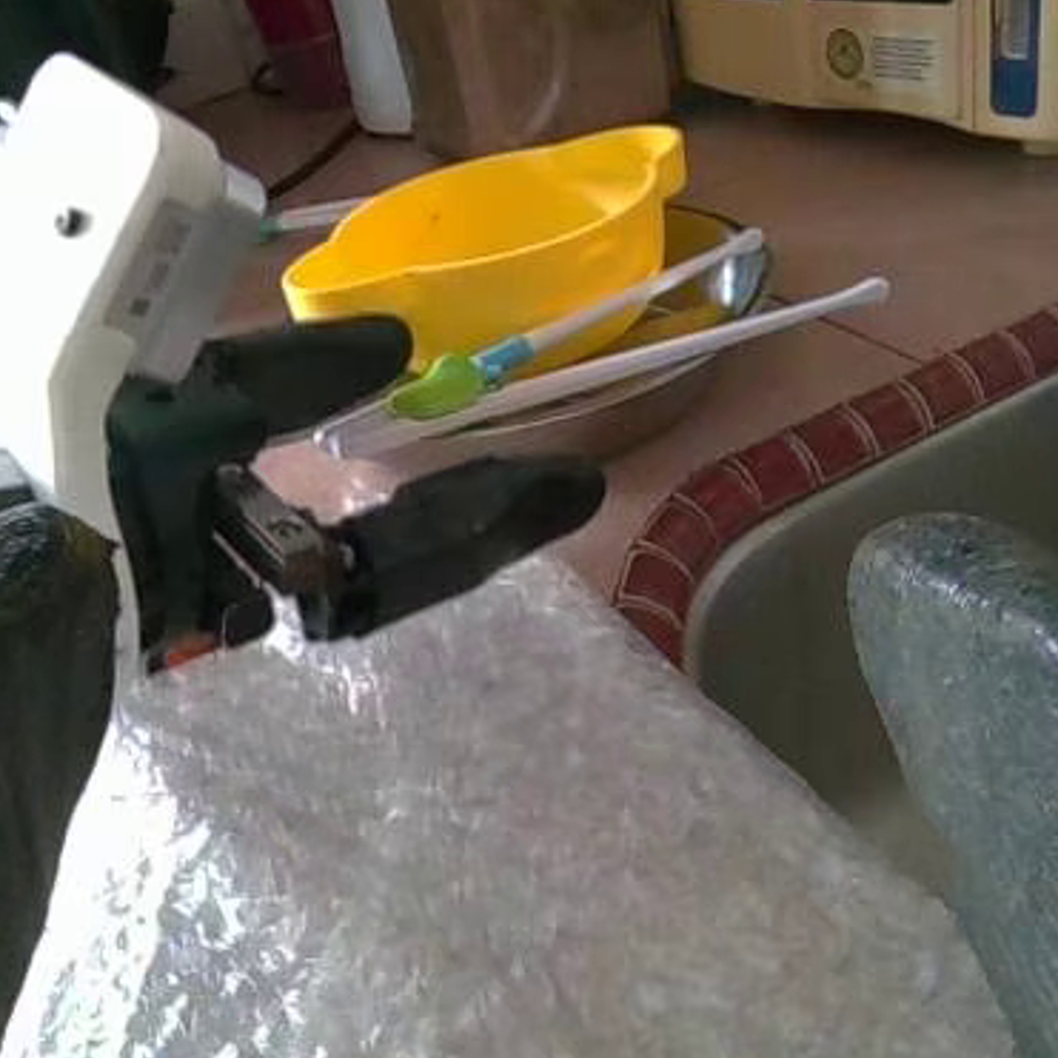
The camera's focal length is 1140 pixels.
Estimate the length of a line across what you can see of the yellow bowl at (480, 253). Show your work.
Actual size: about 13.1 cm
Opposite edges: (295, 315), (679, 187)
Size in the image = sqrt((679 - 295)^2 + (315 - 187)^2) = 405 px
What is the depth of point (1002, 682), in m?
0.077
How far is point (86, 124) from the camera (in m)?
0.197
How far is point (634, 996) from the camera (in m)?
0.161
